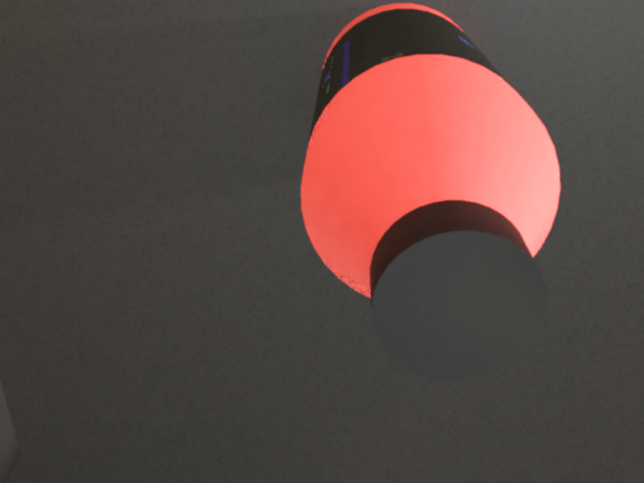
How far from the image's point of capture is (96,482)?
35.9 cm

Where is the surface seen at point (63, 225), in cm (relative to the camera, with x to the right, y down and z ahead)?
(-10.9, -0.7, 29.5)

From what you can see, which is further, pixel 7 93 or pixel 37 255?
pixel 37 255

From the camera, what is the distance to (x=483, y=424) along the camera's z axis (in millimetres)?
333

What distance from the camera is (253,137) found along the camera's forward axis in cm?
27.4

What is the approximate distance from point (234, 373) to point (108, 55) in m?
0.152

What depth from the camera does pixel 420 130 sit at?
137 millimetres

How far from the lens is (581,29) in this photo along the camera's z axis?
250mm

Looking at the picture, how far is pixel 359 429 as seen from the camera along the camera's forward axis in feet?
1.107

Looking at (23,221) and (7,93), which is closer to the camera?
(7,93)

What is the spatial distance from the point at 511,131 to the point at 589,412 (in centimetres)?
23.2

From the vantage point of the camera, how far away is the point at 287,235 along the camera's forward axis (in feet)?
0.960

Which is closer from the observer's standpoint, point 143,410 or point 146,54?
point 146,54

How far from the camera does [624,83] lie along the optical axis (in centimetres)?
25.8

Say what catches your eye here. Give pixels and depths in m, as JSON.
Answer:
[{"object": "bottle", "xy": [425, 165], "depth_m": 0.132}]

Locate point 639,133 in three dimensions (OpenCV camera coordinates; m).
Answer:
(0.126, -0.043, 0.267)

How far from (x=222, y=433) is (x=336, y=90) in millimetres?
223

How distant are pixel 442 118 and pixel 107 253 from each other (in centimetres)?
20.2
